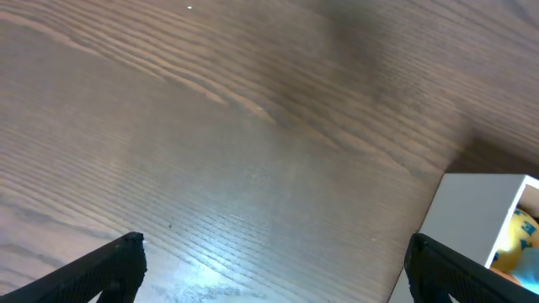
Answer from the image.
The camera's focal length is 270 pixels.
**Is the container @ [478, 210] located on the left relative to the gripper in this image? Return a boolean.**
false

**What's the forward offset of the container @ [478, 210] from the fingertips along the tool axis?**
About 0.118 meters.

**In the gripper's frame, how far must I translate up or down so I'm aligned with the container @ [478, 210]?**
Down 0.077 meters.

